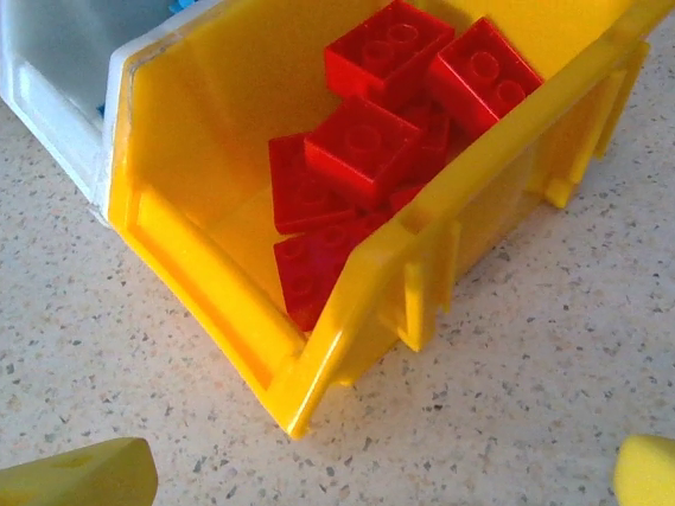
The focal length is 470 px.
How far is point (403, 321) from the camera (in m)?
0.14
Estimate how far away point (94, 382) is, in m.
0.18
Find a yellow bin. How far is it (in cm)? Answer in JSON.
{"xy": [233, 82], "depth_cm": 17.6}
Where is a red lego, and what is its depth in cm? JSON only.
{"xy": [380, 59], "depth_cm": 18.4}
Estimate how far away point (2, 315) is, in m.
0.21
